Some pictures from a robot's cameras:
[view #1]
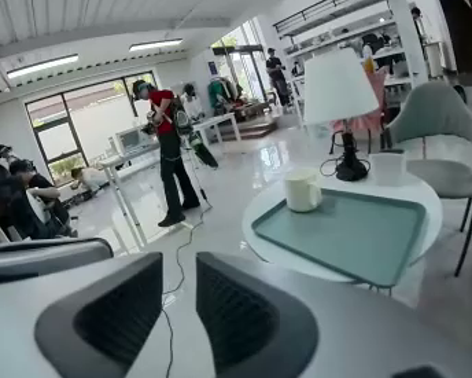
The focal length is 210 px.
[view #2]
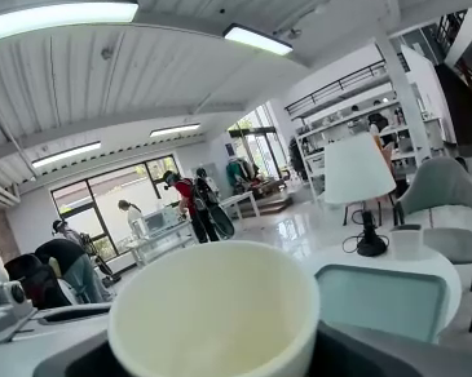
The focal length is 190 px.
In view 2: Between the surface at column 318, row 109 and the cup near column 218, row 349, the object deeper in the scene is the surface at column 318, row 109.
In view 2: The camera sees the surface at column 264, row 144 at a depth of five hundred seventy-six centimetres.
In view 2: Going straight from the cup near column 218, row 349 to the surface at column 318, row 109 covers four hundred twelve centimetres.
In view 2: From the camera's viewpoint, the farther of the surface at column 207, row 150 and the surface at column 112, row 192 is the surface at column 207, row 150.
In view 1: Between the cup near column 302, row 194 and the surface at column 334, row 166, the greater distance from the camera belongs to the surface at column 334, row 166.
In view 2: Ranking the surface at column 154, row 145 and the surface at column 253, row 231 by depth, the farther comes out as the surface at column 154, row 145.
